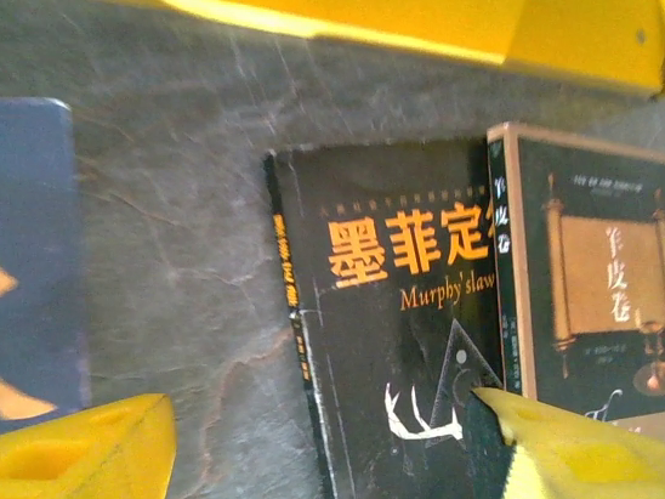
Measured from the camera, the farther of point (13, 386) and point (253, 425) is point (253, 425).
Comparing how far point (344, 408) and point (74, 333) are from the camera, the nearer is point (74, 333).
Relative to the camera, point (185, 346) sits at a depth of 17.8cm.
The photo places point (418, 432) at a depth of 20.5cm.
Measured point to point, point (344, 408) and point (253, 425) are 3.6cm apart.
